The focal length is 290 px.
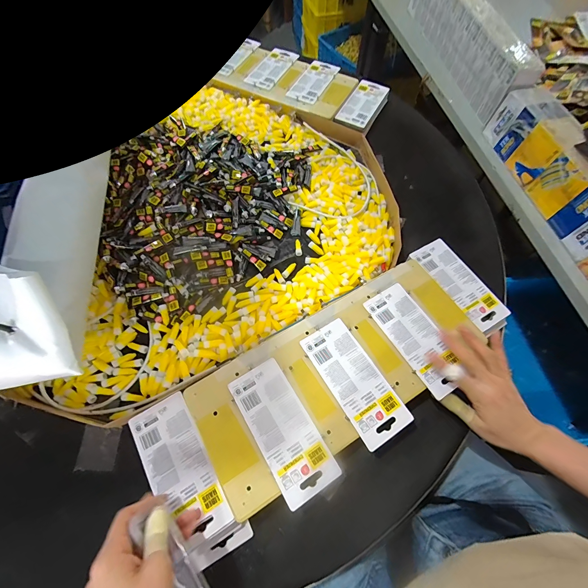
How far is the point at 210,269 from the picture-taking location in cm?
46.2

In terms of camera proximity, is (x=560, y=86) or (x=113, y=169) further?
(x=560, y=86)

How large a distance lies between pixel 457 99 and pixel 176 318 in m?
0.789

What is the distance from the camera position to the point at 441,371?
363mm

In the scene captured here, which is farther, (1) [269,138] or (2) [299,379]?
(1) [269,138]

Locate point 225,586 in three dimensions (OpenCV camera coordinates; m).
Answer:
(-0.075, 0.317, 0.313)

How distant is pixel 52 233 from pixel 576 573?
1.842ft

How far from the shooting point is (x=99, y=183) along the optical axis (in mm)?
418

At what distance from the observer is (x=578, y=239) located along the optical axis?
1.575 ft

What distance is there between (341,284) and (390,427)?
0.208 meters

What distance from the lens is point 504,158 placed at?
589mm

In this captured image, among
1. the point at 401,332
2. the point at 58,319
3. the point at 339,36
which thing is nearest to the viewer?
the point at 58,319

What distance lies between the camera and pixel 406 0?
0.824 meters

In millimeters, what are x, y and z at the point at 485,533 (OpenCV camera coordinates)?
(217, 271, 326)

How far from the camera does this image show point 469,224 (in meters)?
0.548

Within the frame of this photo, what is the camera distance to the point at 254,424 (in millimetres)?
350

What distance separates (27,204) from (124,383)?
0.248 metres

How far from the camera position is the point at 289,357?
1.269ft

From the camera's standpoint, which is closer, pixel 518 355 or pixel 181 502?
pixel 181 502

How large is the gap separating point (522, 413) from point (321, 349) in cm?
24.4

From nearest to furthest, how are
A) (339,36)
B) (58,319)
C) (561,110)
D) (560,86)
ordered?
(58,319)
(561,110)
(560,86)
(339,36)

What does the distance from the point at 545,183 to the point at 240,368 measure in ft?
2.026

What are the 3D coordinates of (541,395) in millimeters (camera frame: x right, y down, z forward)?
(588, 240, 684)
